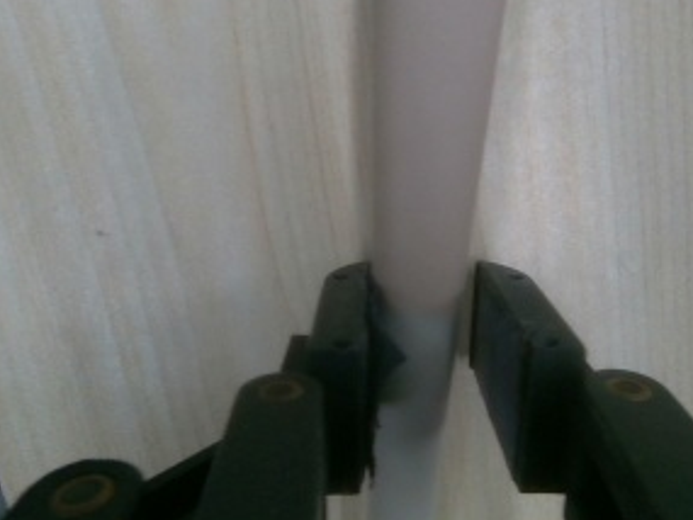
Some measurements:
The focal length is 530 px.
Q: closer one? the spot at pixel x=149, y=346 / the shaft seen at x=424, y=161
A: the shaft seen at x=424, y=161
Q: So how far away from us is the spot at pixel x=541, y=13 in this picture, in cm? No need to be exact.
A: ~11 cm
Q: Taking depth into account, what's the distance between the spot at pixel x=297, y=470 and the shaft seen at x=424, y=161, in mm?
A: ~51 mm
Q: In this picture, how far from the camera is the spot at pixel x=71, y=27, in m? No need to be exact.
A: ~0.11 m
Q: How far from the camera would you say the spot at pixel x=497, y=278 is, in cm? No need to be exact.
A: ~9 cm
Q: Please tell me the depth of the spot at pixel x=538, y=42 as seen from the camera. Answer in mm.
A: ~106 mm
